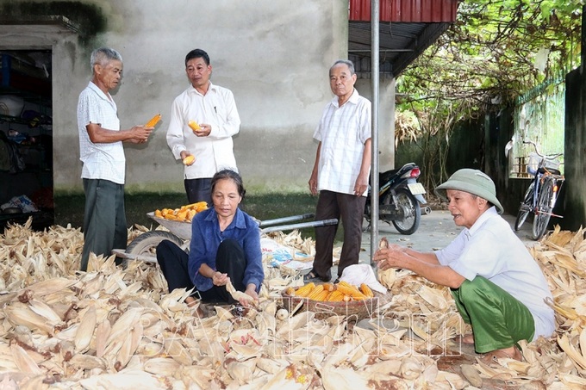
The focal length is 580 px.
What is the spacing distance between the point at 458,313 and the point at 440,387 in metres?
1.13

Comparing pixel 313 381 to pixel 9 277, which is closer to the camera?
pixel 313 381

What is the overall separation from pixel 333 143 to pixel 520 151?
27.8ft

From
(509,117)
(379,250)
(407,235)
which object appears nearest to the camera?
(379,250)

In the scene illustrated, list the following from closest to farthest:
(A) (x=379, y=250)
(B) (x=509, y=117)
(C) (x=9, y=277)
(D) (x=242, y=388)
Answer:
(D) (x=242, y=388)
(A) (x=379, y=250)
(C) (x=9, y=277)
(B) (x=509, y=117)

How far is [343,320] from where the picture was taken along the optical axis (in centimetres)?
326

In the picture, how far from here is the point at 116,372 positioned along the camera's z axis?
2.35m

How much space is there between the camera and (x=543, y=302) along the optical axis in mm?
2871

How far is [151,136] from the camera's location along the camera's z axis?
6.67m

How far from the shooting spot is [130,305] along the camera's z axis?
117 inches

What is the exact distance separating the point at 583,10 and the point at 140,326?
252 inches

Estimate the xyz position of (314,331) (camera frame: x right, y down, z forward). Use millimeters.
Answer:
(110, 685, 2885)

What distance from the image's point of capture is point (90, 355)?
2465mm

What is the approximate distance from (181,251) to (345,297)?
110 cm

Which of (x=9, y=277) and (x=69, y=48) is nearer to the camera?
(x=9, y=277)

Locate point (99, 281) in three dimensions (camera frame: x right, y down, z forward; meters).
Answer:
(-1.12, 0.50, 3.33)

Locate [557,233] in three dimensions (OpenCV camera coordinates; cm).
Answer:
(228, 33, 497)

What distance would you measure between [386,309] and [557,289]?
3.50 ft

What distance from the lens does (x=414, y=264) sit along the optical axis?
9.22ft

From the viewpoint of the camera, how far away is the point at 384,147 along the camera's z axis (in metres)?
12.2

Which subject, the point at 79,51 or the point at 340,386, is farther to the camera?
the point at 79,51

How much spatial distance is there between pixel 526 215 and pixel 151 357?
679 cm

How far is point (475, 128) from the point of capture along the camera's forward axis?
1504 centimetres
